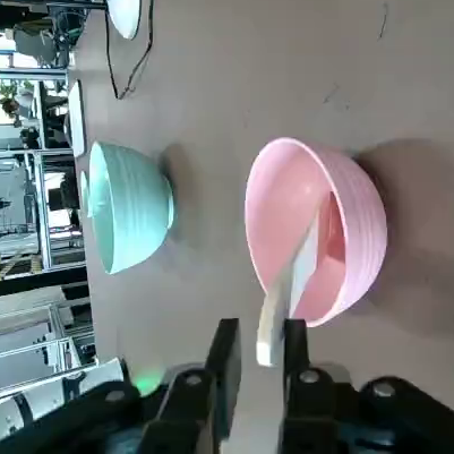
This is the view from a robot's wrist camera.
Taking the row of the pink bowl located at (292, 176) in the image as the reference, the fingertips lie below it.
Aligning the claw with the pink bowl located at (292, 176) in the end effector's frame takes 1.1 cm to the right and 4.1 cm up.
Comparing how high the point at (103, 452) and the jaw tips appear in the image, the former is lower.
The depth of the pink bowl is 31.8 cm.
